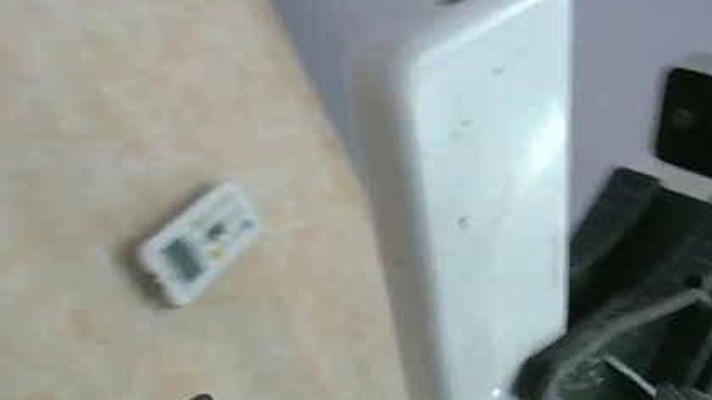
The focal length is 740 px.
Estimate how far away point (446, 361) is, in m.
0.176
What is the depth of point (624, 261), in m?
0.264
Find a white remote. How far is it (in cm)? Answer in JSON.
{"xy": [202, 241], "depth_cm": 52.6}
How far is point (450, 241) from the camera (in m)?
0.157
